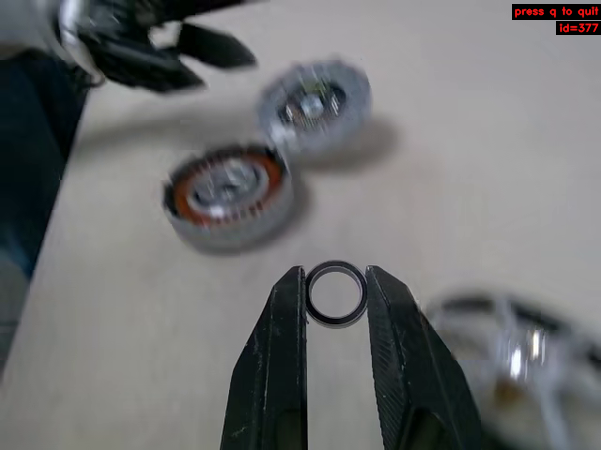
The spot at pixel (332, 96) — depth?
Roughly 10.7 inches.
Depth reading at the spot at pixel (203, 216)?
Roughly 8.7 inches.
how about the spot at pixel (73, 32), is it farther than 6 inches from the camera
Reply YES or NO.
YES.
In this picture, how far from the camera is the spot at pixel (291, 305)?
Roughly 3.2 inches.
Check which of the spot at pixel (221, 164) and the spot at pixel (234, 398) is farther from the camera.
The spot at pixel (221, 164).
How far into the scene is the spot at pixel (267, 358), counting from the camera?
Roughly 2.7 inches.
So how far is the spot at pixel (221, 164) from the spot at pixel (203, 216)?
Roughly 1.9 inches.
